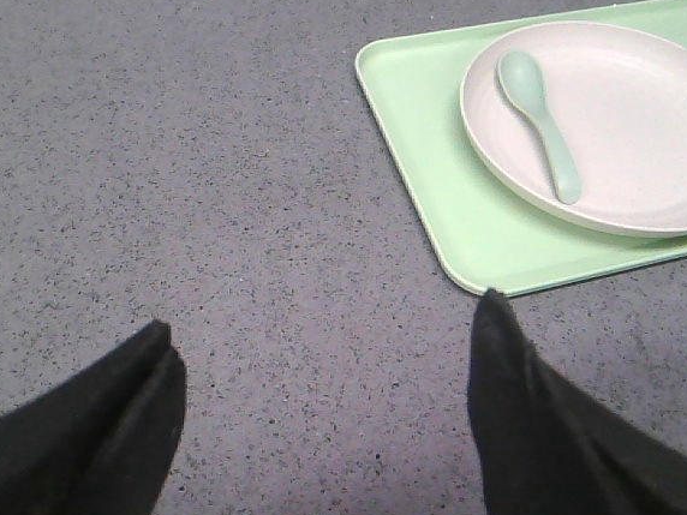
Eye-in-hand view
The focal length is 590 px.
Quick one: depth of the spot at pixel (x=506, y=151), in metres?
0.439 metres
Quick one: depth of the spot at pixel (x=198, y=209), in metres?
0.409 metres
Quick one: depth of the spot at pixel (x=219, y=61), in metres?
0.504 metres
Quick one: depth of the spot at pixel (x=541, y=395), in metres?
0.088 metres
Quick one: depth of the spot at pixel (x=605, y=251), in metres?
0.395 metres
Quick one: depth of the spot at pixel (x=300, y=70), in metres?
0.500 metres
